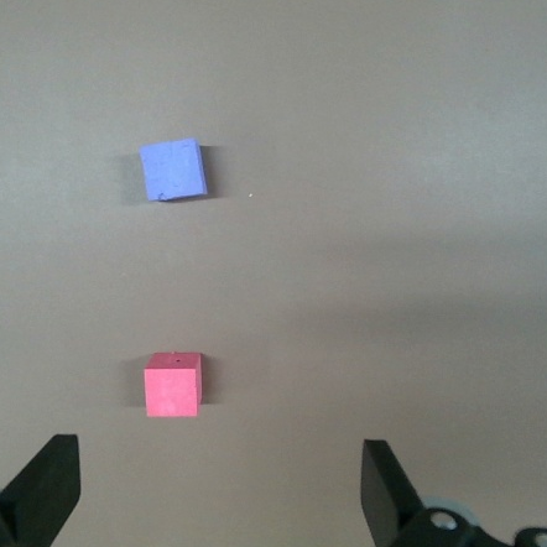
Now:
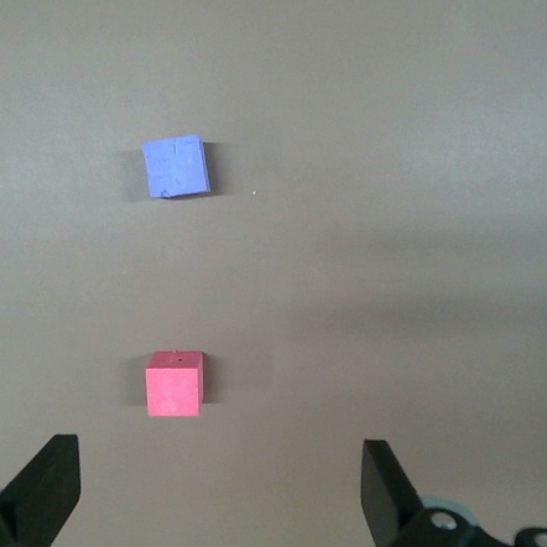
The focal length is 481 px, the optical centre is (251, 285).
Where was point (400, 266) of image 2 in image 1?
[395, 267]
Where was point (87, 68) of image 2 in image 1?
[85, 74]
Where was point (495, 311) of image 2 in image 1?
[490, 310]
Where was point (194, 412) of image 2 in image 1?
[193, 413]
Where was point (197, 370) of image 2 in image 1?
[195, 371]
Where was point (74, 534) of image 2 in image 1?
[75, 535]
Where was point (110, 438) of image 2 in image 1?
[110, 439]
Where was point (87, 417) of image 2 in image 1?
[86, 418]
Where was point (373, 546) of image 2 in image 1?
on the gripper
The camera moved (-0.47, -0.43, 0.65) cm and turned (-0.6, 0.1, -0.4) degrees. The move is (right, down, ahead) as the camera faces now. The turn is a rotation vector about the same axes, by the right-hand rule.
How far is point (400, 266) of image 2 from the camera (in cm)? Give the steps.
Match in image 1: (395, 267)
Lens distortion: small
Corrected for the turn = (395, 267) rotated by (0.6, -0.1, 0.4) degrees = (394, 263)
Parallax in x = 394 - 400 = -6 px, too small to triangulate
Estimated depth ≈ 58.8 cm
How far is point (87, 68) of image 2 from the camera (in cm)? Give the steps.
Match in image 1: (85, 74)
Lens distortion: small
Corrected for the turn = (85, 74) rotated by (0.6, -0.1, 0.4) degrees = (85, 67)
Parallax in x = 85 - 87 = -2 px, too small to triangulate
Estimated depth ≈ 54.3 cm
